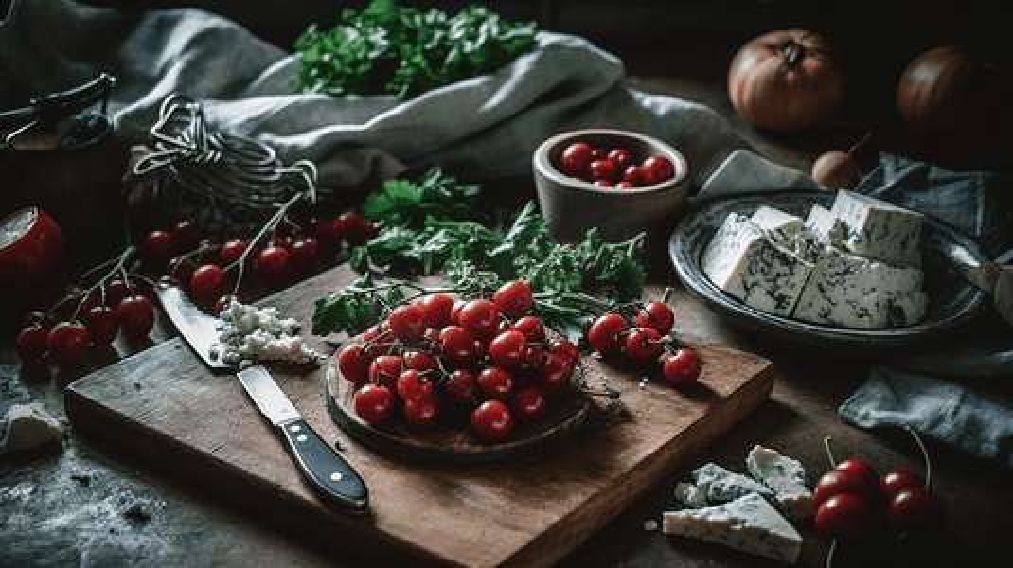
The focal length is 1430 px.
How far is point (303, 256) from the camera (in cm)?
112.1
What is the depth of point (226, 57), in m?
1.340
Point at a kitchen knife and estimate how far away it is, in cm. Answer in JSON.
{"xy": [269, 406], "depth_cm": 89.4}
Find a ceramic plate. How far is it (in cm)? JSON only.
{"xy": [817, 336], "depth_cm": 95.0}
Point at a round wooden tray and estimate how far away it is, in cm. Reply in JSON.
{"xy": [453, 428], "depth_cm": 86.6}
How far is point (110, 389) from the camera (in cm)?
91.9
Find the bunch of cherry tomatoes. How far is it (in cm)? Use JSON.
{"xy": [459, 362], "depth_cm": 87.8}
